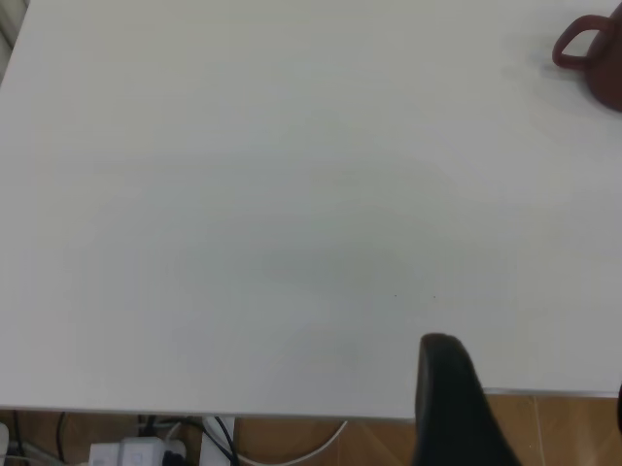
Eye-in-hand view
What distance separates the point at x=422, y=59 from the camera?
58.7 centimeters
How far off is the power strip @ x=127, y=451 from whoever took this picture?
126.0 centimeters
Let me know the depth of the point at x=304, y=316.
47.4 centimeters
What's the distance to the point at x=360, y=101 from the camera position?
56.5 centimeters
For the point at x=83, y=432 and the point at x=479, y=78, whose distance to the camera is larger?
The point at x=83, y=432
The point at x=203, y=23 further away than the point at x=298, y=202? (Y/N)
Y
In the actual world, the power strip @ x=127, y=451 is how far from the point at x=360, y=101?
100.5 centimeters
